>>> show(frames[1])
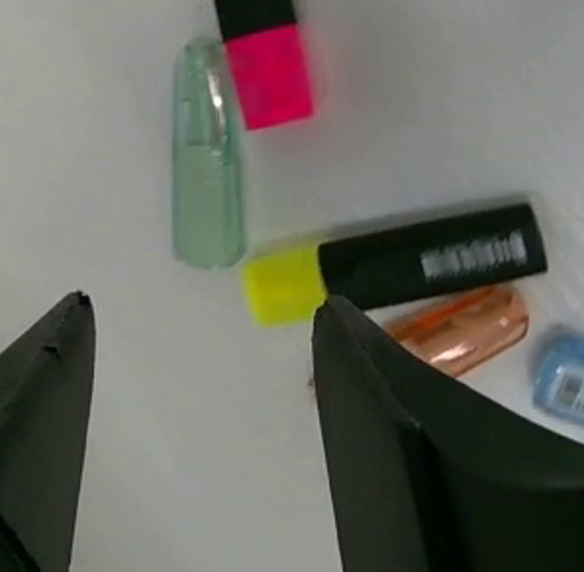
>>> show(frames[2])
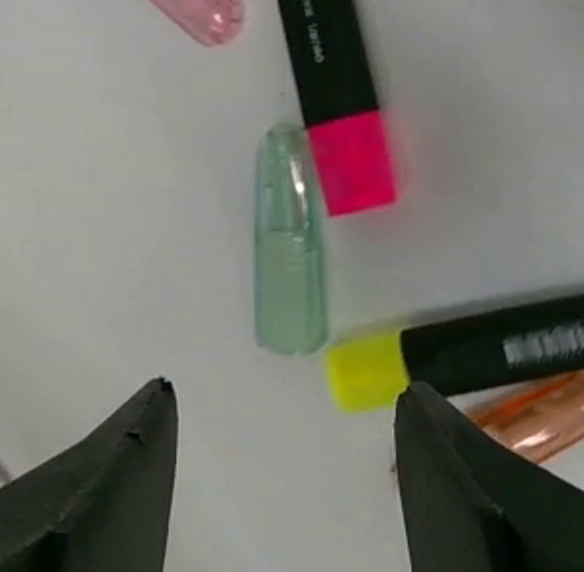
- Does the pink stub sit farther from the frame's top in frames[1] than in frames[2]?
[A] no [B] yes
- [A]
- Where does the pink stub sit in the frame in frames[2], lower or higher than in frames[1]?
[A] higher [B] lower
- [B]
